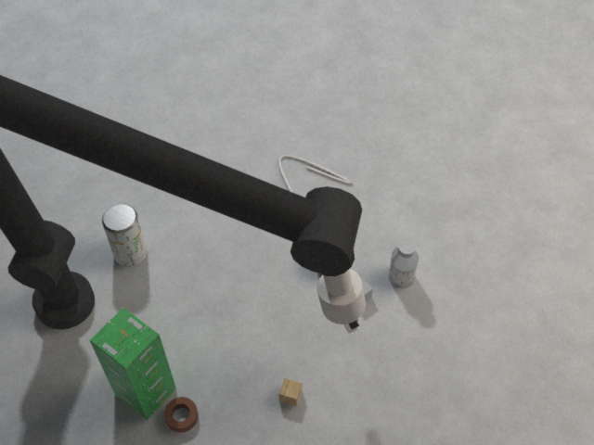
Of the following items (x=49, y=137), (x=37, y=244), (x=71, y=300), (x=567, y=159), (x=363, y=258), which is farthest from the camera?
(x=567, y=159)

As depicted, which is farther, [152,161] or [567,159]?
[567,159]

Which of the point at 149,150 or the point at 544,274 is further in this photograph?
the point at 544,274

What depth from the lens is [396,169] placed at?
1747 millimetres

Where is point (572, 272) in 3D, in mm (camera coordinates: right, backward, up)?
(526, -1599, -95)

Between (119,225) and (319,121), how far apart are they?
20.87 inches

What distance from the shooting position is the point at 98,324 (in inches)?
60.78

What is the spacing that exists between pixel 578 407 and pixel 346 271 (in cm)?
54.0

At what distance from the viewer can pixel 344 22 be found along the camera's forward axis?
6.576 feet

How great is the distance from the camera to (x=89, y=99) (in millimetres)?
1869

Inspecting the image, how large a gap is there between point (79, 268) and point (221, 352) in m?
0.336

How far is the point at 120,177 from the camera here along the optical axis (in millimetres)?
1741

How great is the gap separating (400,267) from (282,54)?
67.2cm

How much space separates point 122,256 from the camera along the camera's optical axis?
158.2 centimetres

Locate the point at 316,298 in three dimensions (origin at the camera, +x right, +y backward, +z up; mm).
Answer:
(36, -1572, -142)

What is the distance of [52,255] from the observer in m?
1.396

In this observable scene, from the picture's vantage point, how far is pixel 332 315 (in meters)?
1.295
